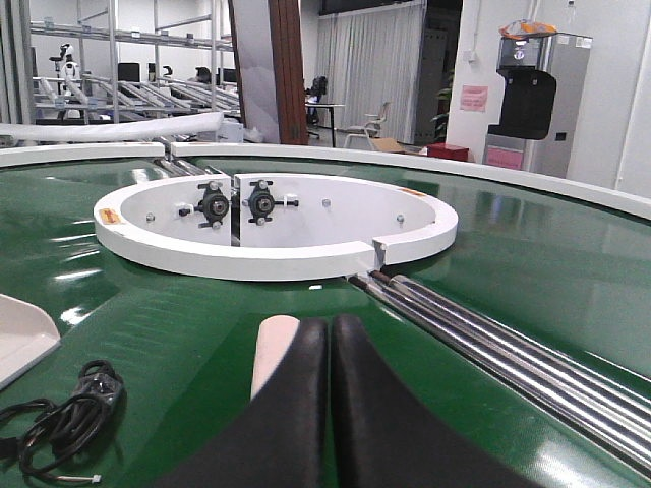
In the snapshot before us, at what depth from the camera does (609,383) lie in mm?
482

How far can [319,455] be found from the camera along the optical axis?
0.230ft

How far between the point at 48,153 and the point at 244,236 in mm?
606

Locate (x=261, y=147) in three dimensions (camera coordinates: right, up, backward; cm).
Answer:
(-22.3, 27.7, -176.6)

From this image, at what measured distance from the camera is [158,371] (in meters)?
0.455

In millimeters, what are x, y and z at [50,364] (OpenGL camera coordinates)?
(-248, -125, -455)

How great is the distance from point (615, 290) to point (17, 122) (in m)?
2.574

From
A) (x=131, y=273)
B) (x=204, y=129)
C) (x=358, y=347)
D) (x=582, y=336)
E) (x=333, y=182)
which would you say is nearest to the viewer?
(x=358, y=347)

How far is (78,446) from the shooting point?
13.74 inches

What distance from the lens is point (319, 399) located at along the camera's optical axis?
0.275 feet

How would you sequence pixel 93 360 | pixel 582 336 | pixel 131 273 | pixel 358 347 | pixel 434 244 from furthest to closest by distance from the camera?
1. pixel 434 244
2. pixel 131 273
3. pixel 582 336
4. pixel 93 360
5. pixel 358 347

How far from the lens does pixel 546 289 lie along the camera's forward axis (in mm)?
706

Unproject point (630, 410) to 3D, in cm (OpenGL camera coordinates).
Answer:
(26.7, -16.2, -44.1)

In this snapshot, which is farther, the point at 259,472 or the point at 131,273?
the point at 131,273

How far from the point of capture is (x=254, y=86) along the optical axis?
235.7 centimetres

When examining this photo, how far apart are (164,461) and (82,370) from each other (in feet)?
0.398

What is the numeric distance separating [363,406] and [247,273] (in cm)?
57.6

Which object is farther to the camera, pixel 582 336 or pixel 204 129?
pixel 204 129

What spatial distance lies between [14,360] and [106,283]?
7.30 inches

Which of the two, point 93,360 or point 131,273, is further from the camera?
point 131,273

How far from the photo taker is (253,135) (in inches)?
91.34

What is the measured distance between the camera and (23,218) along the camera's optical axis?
874mm

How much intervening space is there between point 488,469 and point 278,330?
1.206 ft
